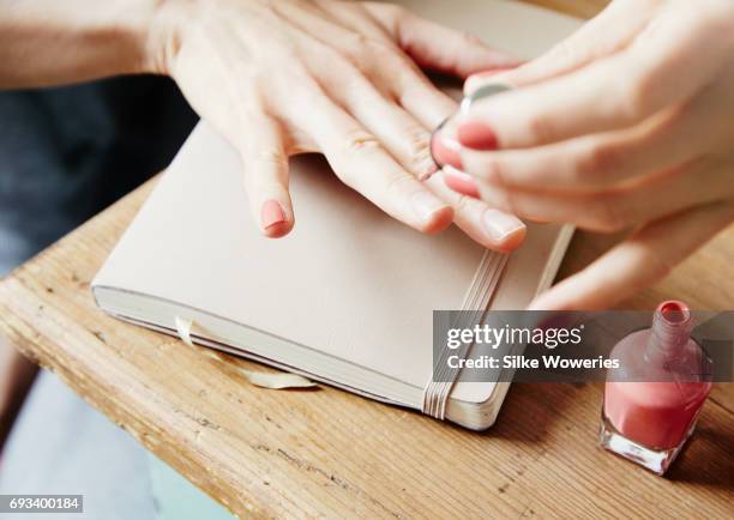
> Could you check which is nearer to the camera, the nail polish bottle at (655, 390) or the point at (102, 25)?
The nail polish bottle at (655, 390)
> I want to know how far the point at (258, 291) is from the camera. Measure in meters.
0.465 m
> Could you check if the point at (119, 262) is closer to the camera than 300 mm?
No
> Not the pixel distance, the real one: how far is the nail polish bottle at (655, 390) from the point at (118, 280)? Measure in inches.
7.9 in
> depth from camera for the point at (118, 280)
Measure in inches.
18.8 in
